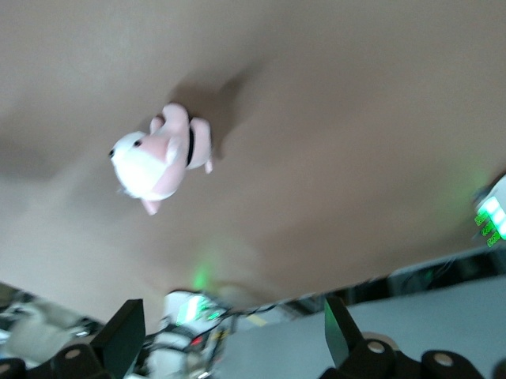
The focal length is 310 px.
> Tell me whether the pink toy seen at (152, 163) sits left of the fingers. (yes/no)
yes
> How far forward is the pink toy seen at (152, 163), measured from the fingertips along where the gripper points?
29.6 cm
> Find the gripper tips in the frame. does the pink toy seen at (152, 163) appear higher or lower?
higher
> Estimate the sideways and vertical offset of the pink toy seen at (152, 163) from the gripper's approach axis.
13.7 cm left, 6.6 cm up
